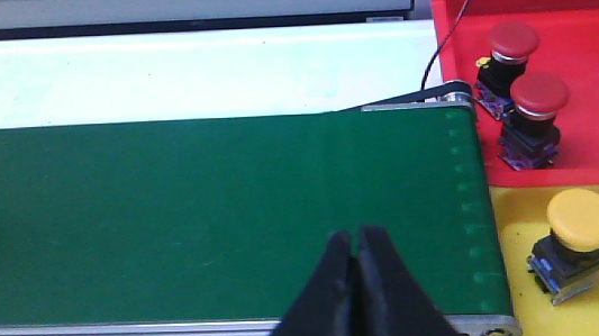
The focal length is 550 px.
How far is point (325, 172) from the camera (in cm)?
35.3
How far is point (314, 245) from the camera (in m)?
0.318
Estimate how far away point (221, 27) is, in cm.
58.8
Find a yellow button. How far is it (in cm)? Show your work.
Location: (583, 219)
Edges: (574, 189), (594, 250)
Size in the image = sqrt((594 - 574)^2 + (250 - 189)^2) = 64 px
Real size ≈ 3.5 cm
Distance = focal length * real size / size in the image = 550 * 3.5 / 64 = 30.1 cm
